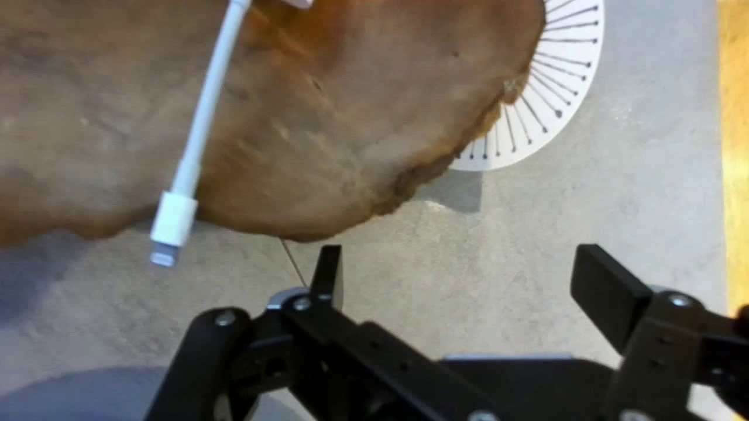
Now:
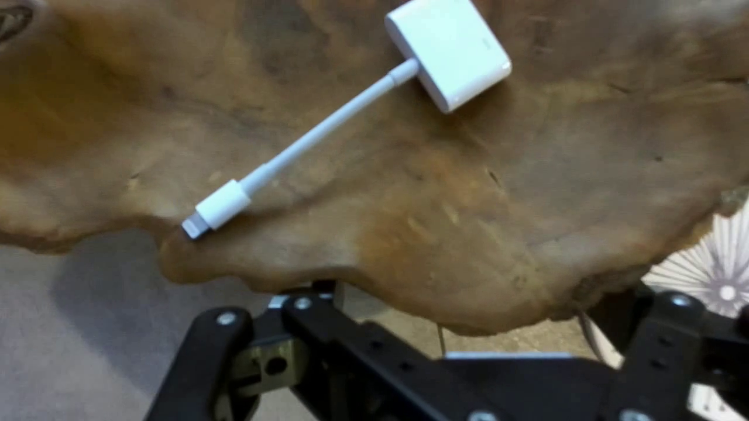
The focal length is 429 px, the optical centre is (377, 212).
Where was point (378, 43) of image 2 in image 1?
out of view
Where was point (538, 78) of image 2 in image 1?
out of view
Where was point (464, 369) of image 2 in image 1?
on the gripper
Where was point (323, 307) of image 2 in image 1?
on the gripper
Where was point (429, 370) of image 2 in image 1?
on the gripper
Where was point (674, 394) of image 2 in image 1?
on the gripper
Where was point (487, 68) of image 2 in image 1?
out of view
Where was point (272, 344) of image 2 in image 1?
on the gripper
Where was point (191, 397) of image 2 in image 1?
on the gripper
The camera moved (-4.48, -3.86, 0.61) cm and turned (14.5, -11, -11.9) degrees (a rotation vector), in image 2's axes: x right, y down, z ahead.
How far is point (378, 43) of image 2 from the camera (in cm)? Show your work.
Match in image 1: out of view, so can't triangulate
Depth ≈ 13.6 cm
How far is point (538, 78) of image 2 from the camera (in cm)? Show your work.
Match in image 1: out of view, so can't triangulate
Depth ≈ 13.3 cm
